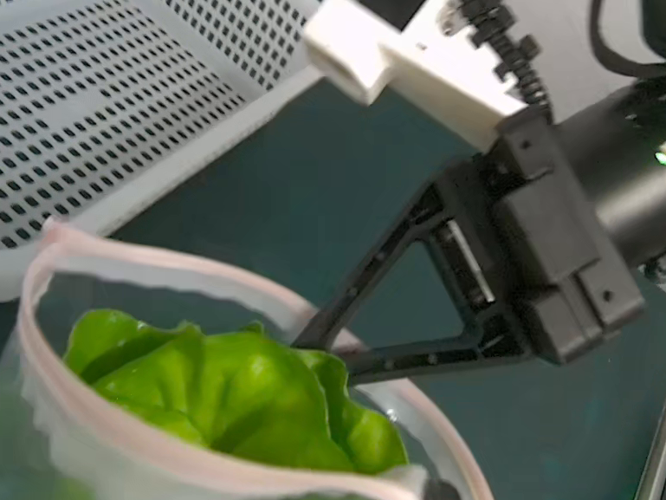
Is pixel [505, 478] less than 20 cm out from the lens? Return a boolean.
Answer: false
closer one? pixel [164, 50] / pixel [464, 25]
Answer: pixel [464, 25]
If you measured straight from pixel [653, 87] to pixel [560, 262] with a ruler, what would you get, in centimetres?
Answer: 7.8 cm
Work out how far pixel [480, 281] is from the camera's viewpoint. Give it in centimetres.
Answer: 18.1 cm
pixel [560, 262] vs pixel [17, 59], which is further away
Answer: pixel [17, 59]
